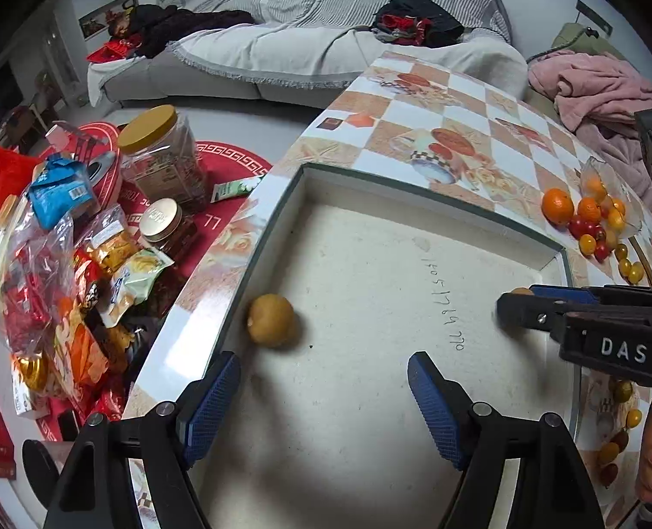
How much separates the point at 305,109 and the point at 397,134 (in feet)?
3.776

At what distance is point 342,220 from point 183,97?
1.946m

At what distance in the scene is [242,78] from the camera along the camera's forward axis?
2.866 ft

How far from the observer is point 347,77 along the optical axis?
0.751 meters

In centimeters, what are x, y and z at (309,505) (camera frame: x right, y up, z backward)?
(-0.8, -12.5, -9.6)

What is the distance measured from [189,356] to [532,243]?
24.7 centimetres

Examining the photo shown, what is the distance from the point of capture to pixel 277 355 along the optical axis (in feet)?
0.450

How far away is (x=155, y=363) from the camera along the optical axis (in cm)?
13.6

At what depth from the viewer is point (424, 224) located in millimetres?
178

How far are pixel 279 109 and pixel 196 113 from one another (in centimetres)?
53.0

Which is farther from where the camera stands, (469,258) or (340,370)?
(469,258)

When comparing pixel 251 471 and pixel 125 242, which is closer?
pixel 251 471

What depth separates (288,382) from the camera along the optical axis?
0.427 feet

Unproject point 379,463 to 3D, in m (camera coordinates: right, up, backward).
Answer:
(0.029, -0.103, -0.109)

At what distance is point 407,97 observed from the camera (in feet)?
0.950

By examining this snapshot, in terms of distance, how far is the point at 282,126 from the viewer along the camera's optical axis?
1121 mm

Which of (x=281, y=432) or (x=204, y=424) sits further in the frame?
(x=281, y=432)

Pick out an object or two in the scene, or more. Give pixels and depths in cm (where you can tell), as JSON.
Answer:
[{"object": "shallow white box", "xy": [365, 265], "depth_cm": 16.6}, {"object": "sofa", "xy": [278, 45]}, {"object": "small tan round fruit", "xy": [272, 320], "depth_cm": 12.6}]
